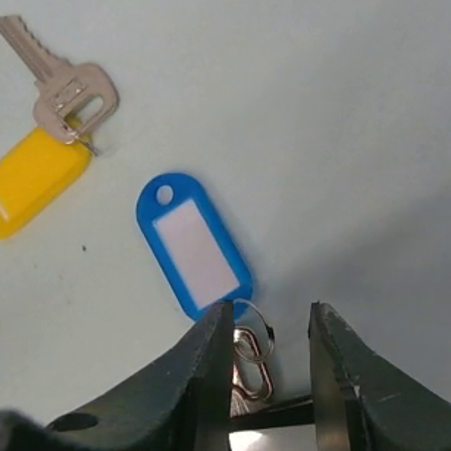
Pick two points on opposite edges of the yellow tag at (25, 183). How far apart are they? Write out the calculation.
Actual span ≈ 2.1 cm
Edge pixels: (3, 158), (45, 206)
Apparent span = sqrt((45 - 3)^2 + (206 - 158)^2) = 64 px
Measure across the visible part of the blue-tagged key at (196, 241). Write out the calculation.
Actual span ≈ 2.2 cm
Edge pixels: (159, 261), (225, 226)
Apparent span = sqrt((225 - 159)^2 + (261 - 226)^2) = 75 px
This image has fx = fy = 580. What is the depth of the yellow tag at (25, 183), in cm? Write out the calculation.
Depth = focal length * actual span / apparent span = 580 * 2.1 / 64 = 19.0 cm
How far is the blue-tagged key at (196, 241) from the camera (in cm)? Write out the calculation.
Depth = focal length * actual span / apparent span = 580 * 2.2 / 75 = 17.0 cm
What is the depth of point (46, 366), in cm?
17.7
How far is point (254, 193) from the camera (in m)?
0.167
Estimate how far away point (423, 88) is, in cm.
15.9
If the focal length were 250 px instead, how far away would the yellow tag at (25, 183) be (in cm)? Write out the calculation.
Depth = focal length * actual span / apparent span = 250 * 2.1 / 64 = 8.2 cm
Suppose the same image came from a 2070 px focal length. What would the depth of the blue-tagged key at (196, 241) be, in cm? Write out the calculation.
Depth = focal length * actual span / apparent span = 2070 * 2.2 / 75 = 60.7 cm
